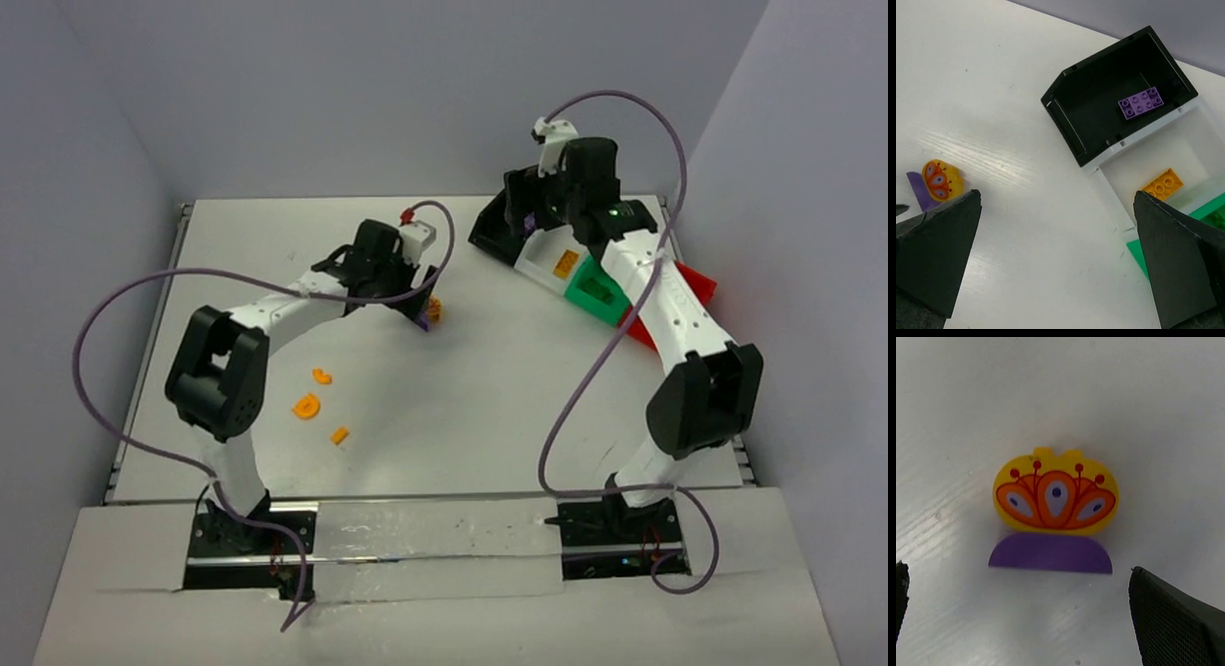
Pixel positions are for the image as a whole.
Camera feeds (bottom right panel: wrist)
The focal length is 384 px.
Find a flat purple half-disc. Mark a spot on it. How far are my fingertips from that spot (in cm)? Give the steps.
Where the fingertips would meet: at (1017, 572), depth ≈ 14.9 cm
Flat purple half-disc: at (1050, 554), depth ≈ 19.3 cm
Forward = object depth − fingertip depth = 19.3 − 14.9 = 4.4 cm
Right of the fingertips ≈ 1.5 cm
Down from the fingertips ≈ -0.4 cm
Total distance = √(forward² + right² + down²) = √(4.4² + 1.5² + (-0.4)²) = 4.7 cm
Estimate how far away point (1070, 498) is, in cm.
19.1
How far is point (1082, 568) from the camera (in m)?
0.194
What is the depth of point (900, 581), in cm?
14.2
